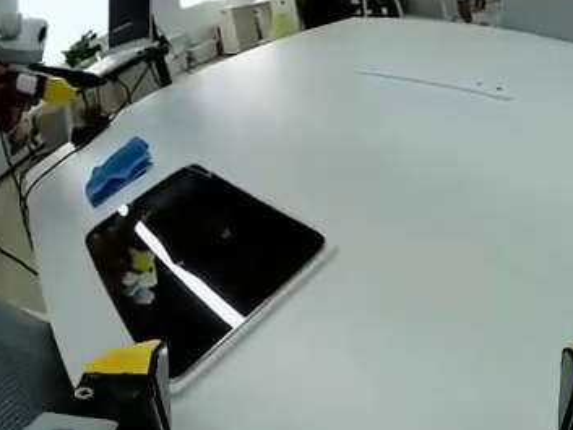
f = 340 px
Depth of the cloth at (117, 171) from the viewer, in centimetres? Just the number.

40.8

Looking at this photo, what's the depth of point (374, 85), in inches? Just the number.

19.3

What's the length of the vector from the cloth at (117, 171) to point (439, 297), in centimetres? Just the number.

39.7

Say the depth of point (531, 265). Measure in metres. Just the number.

0.192

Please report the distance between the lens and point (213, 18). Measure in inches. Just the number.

164.9

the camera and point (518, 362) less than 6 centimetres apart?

no

